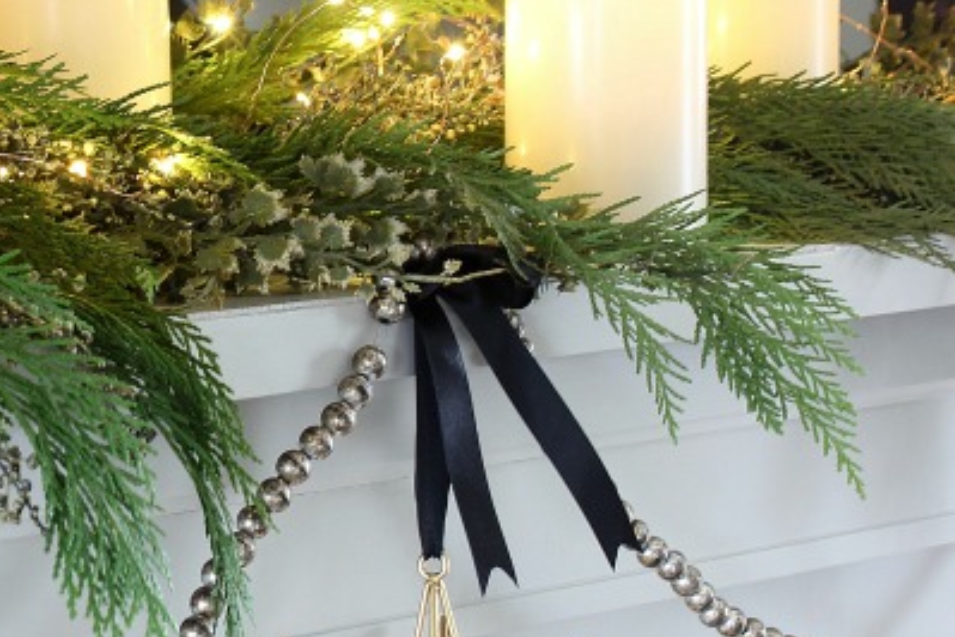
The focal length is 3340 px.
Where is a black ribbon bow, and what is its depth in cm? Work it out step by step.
Location: (455, 425)
Endpoints: (441, 247), (515, 580)
Size in the image = √((515 - 441)² + (580 - 247)²) = 341 px
Actual size ≈ 11.1 cm
Distance from the camera = focal length × actual size / size in the image = 3340 × 11.1 / 341 = 108.7 cm
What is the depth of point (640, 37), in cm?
110.4
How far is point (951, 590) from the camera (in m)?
1.390
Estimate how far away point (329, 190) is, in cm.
107.3
